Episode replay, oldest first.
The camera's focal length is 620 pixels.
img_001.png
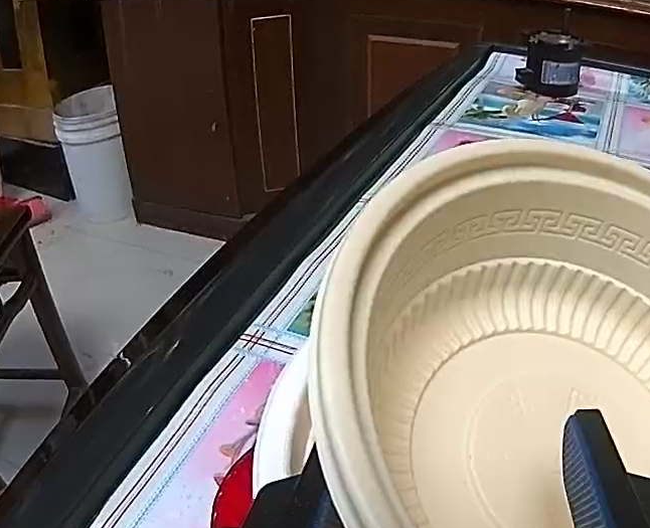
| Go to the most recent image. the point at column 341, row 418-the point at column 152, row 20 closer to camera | The point at column 341, row 418 |
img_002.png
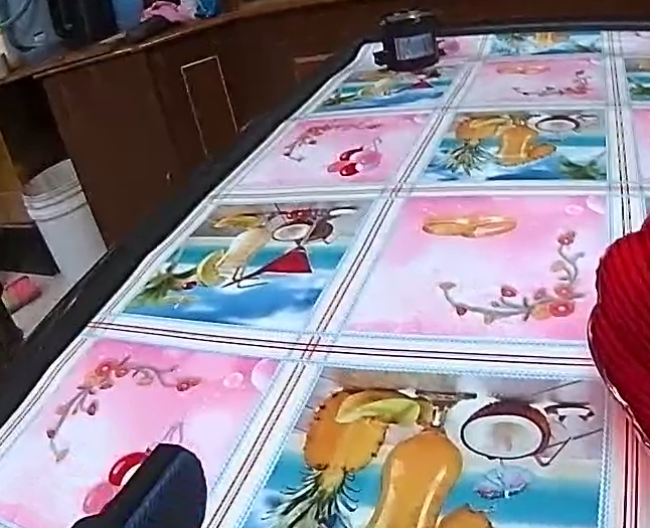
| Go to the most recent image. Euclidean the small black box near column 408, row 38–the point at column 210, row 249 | 0.355 meters |
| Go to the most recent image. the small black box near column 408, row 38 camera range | 0.621 meters |
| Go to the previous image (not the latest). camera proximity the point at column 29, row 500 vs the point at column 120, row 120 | The point at column 29, row 500 |
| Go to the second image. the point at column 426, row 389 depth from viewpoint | 0.251 meters |
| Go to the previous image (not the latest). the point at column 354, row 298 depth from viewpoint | 0.116 meters |
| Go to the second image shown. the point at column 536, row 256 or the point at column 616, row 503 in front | The point at column 616, row 503 |
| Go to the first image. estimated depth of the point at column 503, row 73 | 0.643 meters |
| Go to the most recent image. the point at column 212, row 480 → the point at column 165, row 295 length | 0.153 meters |
